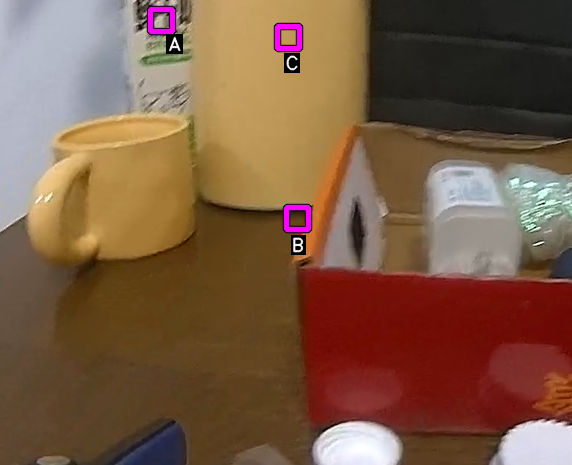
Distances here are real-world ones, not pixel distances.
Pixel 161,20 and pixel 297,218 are 0.233 meters apart.
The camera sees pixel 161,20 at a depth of 0.524 meters.
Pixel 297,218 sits 0.444 meters from the camera.
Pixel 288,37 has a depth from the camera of 0.418 meters.
